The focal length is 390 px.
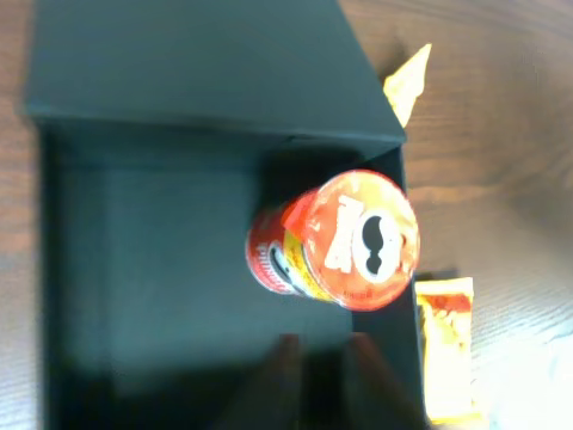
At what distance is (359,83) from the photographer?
252 mm

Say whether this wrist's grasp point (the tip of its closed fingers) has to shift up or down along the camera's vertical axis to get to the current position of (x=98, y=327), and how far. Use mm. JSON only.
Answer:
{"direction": "down", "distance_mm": 32}

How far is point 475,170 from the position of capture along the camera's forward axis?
38.0cm

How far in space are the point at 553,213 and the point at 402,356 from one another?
1.011ft

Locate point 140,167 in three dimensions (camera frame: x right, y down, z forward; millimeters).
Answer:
(-92, -30, 255)

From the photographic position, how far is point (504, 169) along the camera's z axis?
39.8 centimetres

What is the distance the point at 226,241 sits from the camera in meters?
0.27

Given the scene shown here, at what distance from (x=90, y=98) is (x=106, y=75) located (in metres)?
0.02

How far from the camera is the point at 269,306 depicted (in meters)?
0.28

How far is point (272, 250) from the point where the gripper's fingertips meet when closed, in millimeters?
131

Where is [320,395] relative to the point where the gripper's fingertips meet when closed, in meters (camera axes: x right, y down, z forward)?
(0.018, 0.100, 0.190)

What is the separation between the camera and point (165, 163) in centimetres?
25.0

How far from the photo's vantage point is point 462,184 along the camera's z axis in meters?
0.37

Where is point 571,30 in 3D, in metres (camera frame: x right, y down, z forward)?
(0.381, -0.247, 0.483)

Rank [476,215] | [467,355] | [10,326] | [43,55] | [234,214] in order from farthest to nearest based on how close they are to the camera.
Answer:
1. [476,215]
2. [467,355]
3. [234,214]
4. [10,326]
5. [43,55]

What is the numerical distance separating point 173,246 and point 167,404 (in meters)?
0.10

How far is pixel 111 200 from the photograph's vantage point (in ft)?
0.81

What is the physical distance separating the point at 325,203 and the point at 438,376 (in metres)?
0.20

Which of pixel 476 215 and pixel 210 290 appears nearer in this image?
pixel 210 290

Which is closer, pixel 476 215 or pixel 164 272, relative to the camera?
pixel 164 272

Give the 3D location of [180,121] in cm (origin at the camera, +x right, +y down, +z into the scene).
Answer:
(-5.0, -4.5, 19.1)

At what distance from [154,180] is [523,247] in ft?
1.22

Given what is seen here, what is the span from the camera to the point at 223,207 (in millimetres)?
273

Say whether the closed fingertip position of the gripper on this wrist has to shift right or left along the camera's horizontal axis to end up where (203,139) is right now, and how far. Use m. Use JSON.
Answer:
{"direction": "left", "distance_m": 0.051}

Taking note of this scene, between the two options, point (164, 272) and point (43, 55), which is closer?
point (43, 55)

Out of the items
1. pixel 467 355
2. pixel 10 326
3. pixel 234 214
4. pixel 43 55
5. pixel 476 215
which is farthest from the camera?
pixel 476 215

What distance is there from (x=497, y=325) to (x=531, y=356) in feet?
0.20
